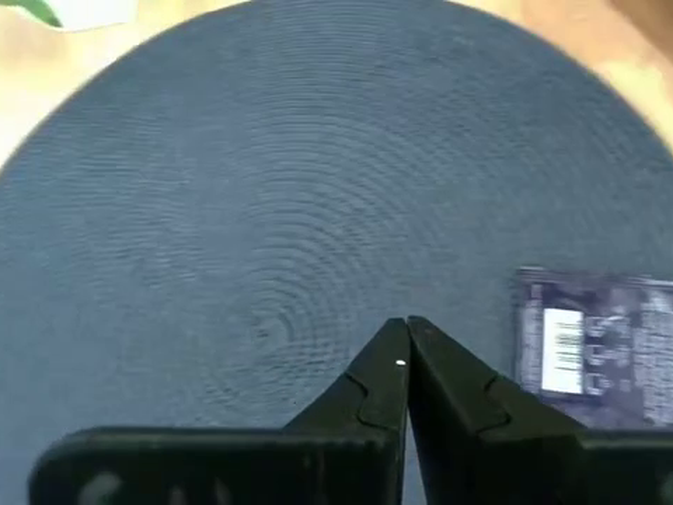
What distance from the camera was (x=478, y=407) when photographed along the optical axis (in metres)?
0.062

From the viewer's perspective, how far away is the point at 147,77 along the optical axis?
26.8cm

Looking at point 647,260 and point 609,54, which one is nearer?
point 647,260

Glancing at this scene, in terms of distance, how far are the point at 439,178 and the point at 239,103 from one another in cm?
11.6

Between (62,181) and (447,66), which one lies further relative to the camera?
(62,181)

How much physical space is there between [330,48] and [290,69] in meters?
0.024

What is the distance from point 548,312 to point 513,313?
0.52 inches

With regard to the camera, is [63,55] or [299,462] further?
[63,55]

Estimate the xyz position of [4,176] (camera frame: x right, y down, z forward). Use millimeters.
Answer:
(-188, -43, 270)

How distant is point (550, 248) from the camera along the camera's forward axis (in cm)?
18.3

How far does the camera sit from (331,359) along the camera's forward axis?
0.191 metres

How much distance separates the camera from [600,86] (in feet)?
0.658

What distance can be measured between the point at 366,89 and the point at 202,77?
0.095 metres

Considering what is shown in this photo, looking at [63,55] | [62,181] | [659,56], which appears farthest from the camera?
[63,55]

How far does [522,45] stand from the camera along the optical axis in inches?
8.53

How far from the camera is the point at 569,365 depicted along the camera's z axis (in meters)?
0.165

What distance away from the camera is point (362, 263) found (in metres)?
0.202

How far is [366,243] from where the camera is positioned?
20.4cm

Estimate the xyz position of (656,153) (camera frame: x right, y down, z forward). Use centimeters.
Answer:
(13.8, -4.3, 18.5)

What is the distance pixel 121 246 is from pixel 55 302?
4.3 cm

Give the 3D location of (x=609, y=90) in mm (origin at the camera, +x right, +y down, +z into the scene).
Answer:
(125, -74, 199)

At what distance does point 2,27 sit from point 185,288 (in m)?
0.242

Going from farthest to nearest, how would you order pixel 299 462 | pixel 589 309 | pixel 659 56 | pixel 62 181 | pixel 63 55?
1. pixel 63 55
2. pixel 62 181
3. pixel 659 56
4. pixel 589 309
5. pixel 299 462
